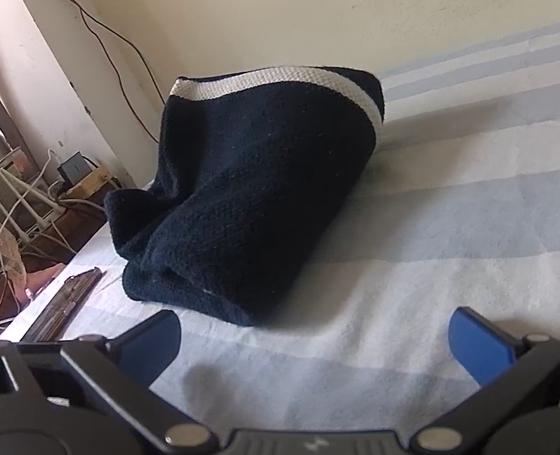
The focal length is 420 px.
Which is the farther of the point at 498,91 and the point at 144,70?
the point at 144,70

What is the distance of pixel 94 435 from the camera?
57mm

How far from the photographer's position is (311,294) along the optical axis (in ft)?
0.64

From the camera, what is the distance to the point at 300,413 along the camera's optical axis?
13.9 cm

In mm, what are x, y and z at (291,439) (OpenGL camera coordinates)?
(1, -32, -59)

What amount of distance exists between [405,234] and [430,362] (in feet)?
0.24

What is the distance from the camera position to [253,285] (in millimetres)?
192

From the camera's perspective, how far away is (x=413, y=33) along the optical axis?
48.0cm

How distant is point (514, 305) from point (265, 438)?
0.336 ft

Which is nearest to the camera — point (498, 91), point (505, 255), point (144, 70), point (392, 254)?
point (505, 255)

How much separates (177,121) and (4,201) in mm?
524

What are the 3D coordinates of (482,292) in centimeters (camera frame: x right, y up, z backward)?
(7.0, -2.3, -13.7)

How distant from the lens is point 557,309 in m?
0.11

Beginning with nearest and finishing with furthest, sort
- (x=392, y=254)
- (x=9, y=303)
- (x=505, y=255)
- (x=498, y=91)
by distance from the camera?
(x=505, y=255) → (x=392, y=254) → (x=498, y=91) → (x=9, y=303)

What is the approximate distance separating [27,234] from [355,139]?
2.067ft

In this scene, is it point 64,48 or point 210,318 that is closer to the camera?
point 210,318

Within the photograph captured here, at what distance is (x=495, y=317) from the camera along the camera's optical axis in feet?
0.41

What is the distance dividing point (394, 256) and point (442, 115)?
0.14 m

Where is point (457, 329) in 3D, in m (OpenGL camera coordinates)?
(0.052, -0.030, -0.117)

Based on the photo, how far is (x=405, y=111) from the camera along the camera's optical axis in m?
0.32

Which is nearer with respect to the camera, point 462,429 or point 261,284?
point 462,429

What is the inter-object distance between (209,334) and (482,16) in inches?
17.80

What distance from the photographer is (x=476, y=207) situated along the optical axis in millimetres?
174
